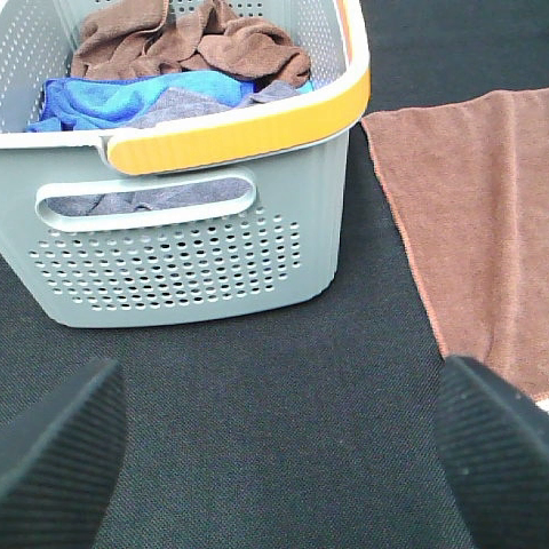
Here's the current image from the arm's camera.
| the basket at (x=254, y=251) axial distance ahead of gripper | 24 centimetres |
| TCP vertical move in camera frame for the blue cloth at (x=79, y=103) | Up |
| the blue cloth at (x=79, y=103) left-right offset relative to the gripper | Left by 16 centimetres |
